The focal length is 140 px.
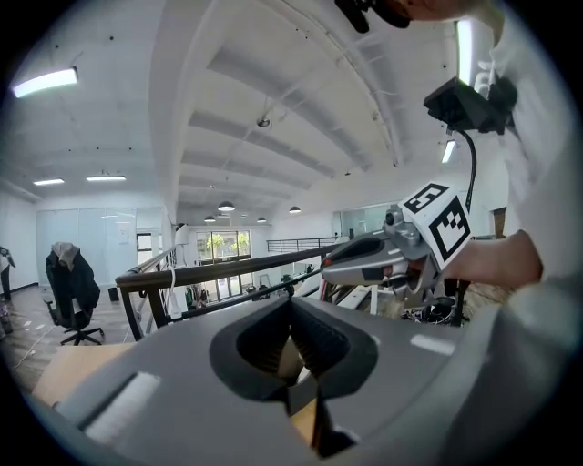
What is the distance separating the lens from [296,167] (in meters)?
4.22

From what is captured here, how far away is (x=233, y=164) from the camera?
3.57 m

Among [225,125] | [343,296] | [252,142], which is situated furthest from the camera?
[252,142]

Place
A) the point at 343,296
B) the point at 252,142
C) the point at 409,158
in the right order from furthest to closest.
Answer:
1. the point at 409,158
2. the point at 252,142
3. the point at 343,296

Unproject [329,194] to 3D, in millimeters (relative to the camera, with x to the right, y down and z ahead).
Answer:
(1588, -1464, 5131)

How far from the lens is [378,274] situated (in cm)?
13.6

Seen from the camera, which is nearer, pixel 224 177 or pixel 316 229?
pixel 224 177

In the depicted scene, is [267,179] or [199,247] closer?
[267,179]

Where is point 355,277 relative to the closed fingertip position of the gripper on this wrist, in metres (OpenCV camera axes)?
(0.072, 0.001, 0.040)

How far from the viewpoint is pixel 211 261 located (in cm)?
518.8

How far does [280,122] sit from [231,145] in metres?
1.36

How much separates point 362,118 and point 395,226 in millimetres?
3373

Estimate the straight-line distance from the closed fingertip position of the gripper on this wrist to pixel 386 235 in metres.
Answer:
0.16

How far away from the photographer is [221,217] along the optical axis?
5508mm

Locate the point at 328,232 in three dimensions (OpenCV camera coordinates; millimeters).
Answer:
(1537, 26, 5177)

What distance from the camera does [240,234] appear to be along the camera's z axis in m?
5.73

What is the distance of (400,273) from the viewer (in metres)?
0.13

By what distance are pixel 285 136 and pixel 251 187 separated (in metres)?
2.49

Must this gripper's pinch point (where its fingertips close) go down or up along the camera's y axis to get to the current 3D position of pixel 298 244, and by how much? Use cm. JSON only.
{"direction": "down", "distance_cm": 45.8}

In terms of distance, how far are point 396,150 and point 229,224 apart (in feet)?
20.73

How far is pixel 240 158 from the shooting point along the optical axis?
3446 millimetres

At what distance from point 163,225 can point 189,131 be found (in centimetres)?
270.1

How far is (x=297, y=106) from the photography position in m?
1.86

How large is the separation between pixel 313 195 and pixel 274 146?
2847mm

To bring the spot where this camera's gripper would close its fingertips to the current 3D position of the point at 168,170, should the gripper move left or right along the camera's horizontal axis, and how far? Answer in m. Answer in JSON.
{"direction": "left", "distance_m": 1.664}

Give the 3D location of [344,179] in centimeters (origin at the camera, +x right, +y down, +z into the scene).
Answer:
(208.6, -193.5, 471.4)

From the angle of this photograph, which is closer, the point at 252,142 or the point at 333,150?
the point at 252,142
